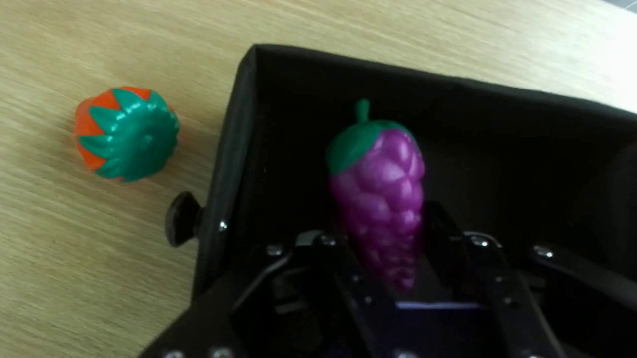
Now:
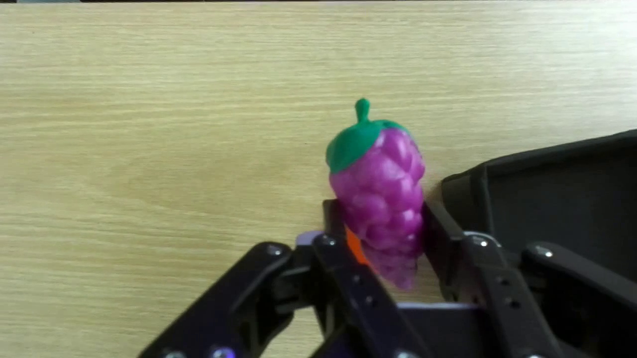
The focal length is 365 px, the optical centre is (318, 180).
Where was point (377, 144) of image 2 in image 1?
moved
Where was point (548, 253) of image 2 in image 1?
on the gripper
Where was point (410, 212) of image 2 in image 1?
moved
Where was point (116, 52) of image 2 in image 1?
out of view
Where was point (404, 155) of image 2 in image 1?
moved
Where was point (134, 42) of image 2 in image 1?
out of view
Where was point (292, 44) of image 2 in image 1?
out of view
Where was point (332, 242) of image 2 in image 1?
on the gripper
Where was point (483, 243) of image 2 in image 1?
on the gripper
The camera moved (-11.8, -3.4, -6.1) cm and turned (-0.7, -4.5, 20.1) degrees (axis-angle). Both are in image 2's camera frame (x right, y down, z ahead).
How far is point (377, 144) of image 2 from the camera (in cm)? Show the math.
Match in image 1: it moved, so can't triangulate
Depth by eye ≈ 15.2 cm
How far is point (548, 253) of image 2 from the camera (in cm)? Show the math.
Match in image 1: it moves with the camera, so can't triangulate
Depth by eye ≈ 11.7 cm
